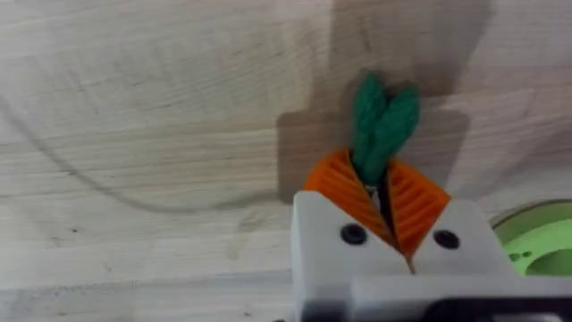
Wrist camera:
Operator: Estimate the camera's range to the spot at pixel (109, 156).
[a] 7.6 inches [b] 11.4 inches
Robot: [a] 7.6 inches
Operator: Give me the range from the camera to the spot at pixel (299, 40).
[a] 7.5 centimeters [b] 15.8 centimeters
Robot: [b] 15.8 centimeters
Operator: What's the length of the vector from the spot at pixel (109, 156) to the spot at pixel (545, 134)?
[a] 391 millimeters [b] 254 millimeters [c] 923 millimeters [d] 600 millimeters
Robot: [b] 254 millimeters
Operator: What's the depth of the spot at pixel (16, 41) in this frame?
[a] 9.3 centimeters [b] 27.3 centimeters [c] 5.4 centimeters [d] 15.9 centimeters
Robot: [d] 15.9 centimeters
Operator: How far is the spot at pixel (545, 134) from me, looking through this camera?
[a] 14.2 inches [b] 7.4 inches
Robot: [b] 7.4 inches
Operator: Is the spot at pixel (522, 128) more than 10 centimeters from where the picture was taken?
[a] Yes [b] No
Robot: [a] Yes
